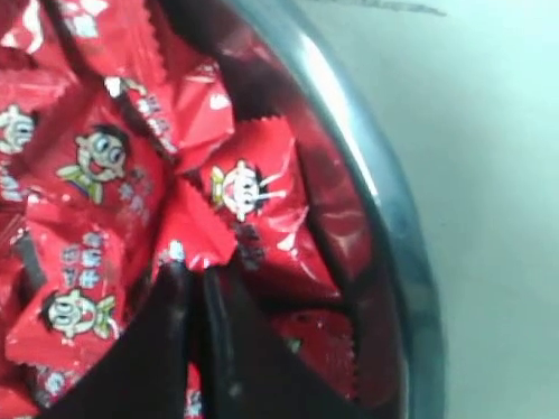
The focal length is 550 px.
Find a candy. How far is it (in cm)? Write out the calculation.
Location: (252, 184)
Edges: (237, 126), (287, 296)
Apparent size = √((287 − 237)² + (296 − 126)²) = 177 px
Physical size ≈ 4.0 cm
Depth = focal length × physical size ÷ apparent size = 550 × 4.0 ÷ 177 = 12.4 cm
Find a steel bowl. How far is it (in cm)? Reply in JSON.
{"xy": [227, 5], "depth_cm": 9.5}
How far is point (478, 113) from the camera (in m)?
0.13
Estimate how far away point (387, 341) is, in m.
0.11
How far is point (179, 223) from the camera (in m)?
0.12
